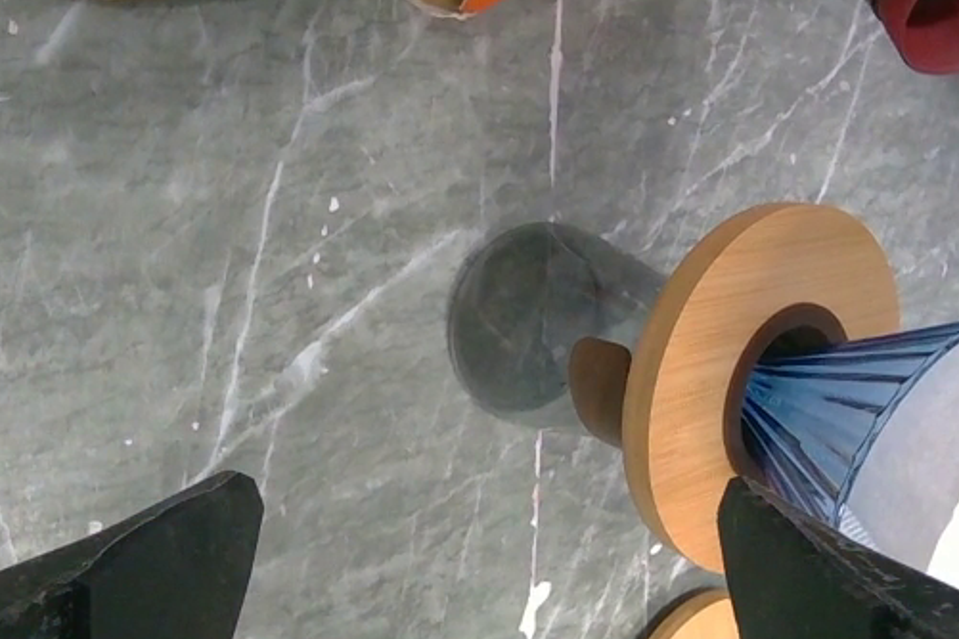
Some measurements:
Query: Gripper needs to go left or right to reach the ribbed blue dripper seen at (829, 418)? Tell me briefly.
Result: Should be right.
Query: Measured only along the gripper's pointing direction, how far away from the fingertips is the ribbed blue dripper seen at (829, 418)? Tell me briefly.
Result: 4.9 cm more.
